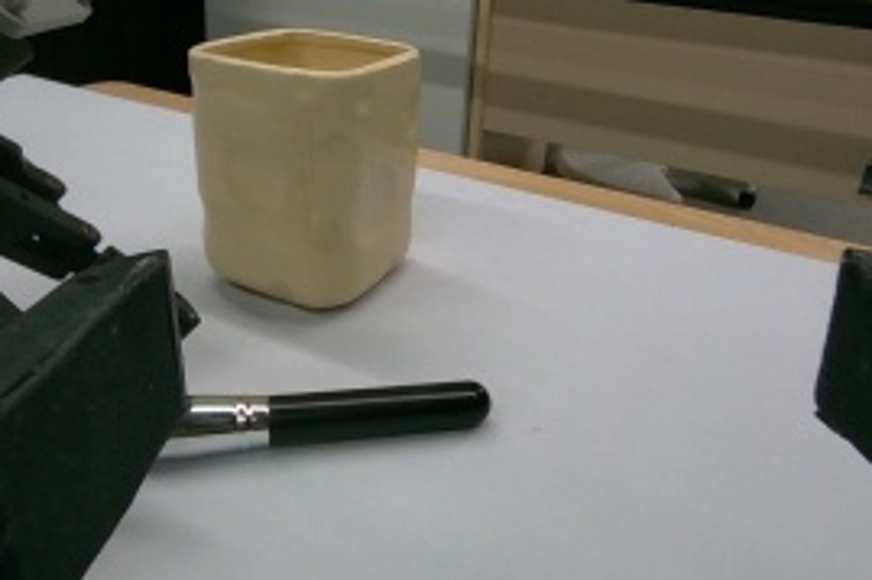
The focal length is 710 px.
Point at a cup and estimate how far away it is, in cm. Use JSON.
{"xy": [309, 160], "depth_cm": 28.1}
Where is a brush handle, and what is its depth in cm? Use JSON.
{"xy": [380, 413], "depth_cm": 24.4}
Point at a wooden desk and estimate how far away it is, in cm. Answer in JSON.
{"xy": [763, 89], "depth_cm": 132.8}
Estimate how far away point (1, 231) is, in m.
0.216
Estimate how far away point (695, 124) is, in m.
1.415
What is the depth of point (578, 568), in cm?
20.3
